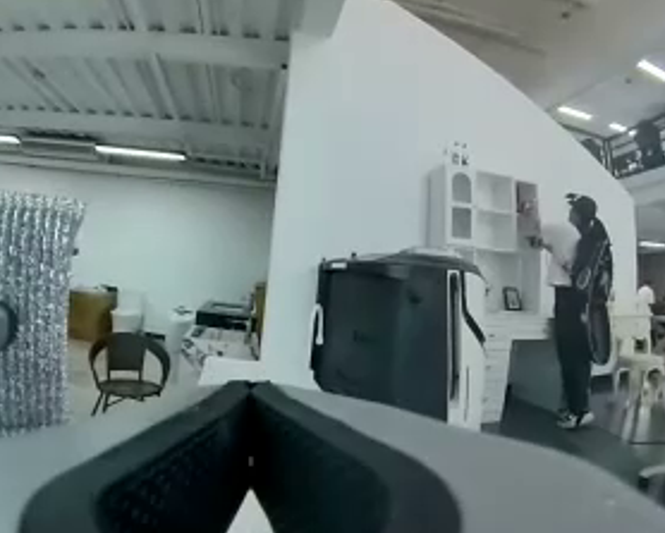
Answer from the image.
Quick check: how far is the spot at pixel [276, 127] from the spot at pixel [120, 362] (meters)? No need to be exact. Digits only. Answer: 2.98
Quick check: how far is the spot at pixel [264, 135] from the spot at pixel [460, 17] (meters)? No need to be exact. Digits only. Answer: 4.45
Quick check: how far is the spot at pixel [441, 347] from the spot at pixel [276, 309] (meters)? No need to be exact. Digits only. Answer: 0.84
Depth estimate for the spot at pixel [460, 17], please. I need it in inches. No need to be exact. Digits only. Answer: 215
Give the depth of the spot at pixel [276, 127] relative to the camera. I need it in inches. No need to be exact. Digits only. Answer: 154
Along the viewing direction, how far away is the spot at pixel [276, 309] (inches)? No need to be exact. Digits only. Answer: 75
